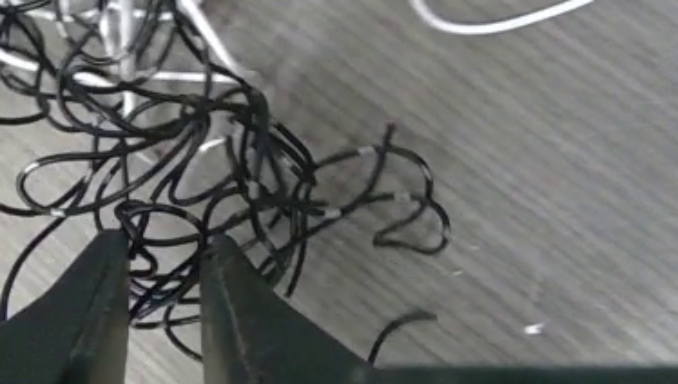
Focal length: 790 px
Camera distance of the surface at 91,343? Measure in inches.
about 3.4in
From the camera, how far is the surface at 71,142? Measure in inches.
about 7.2in
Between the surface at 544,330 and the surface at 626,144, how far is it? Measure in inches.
about 1.6in
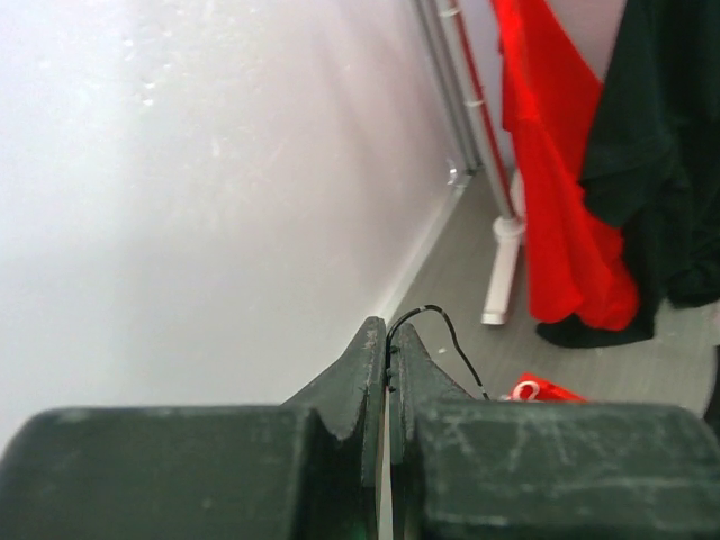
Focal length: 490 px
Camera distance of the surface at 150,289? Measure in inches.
about 19.2in
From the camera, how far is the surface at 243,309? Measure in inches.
about 22.8in
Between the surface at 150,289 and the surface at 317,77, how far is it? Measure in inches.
about 12.9in
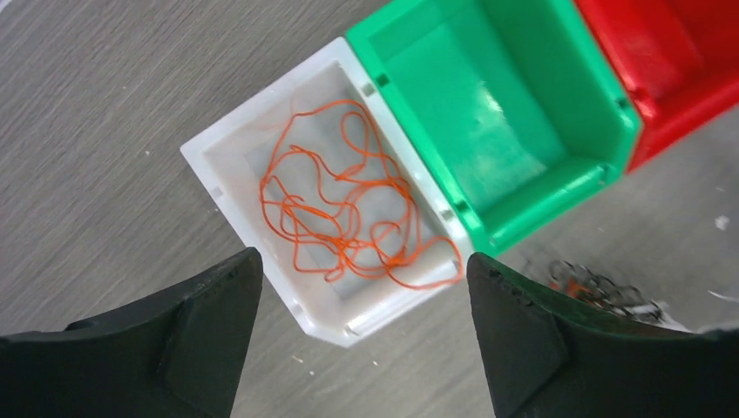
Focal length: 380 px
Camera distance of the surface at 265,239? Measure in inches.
about 9.6in
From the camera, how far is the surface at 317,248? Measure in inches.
about 12.0in
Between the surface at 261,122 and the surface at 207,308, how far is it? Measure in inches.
about 6.4in
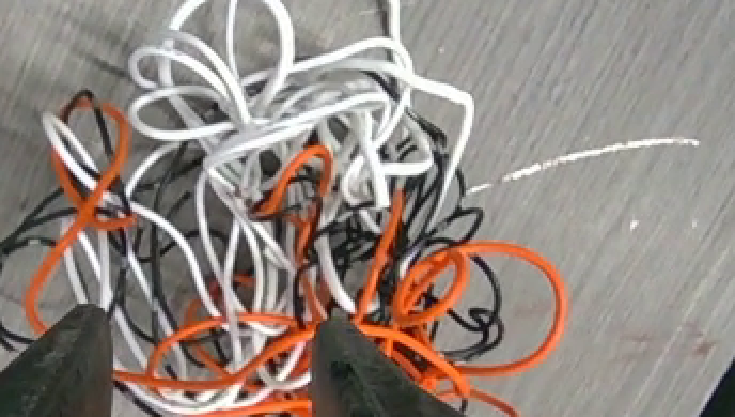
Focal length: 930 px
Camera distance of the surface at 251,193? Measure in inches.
about 7.9in
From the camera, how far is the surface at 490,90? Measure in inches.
about 10.1in
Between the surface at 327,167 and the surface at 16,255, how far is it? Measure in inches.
about 3.1in
